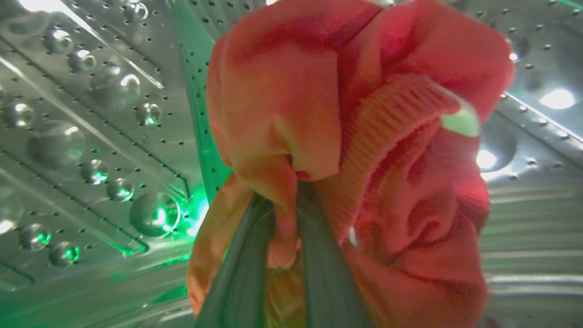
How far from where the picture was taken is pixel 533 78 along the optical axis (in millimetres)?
201

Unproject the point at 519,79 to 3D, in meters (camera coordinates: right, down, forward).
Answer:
(0.225, -0.077, 0.209)

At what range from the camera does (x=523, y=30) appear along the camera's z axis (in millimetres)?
198

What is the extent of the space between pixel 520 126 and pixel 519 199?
0.076 m

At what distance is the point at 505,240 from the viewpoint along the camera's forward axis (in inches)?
9.47

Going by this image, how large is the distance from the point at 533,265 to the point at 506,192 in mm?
82

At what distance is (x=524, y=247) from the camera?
22.8 cm

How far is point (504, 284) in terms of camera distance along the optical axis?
9.55 inches

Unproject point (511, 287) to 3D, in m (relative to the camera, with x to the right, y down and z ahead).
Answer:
(0.248, 0.144, 0.237)

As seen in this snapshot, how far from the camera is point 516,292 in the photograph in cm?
23.1

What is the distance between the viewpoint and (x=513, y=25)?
0.202 metres

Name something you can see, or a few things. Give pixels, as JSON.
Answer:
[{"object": "garment", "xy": [282, 91]}, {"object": "drum", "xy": [82, 136]}]

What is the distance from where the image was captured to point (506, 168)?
0.755 ft
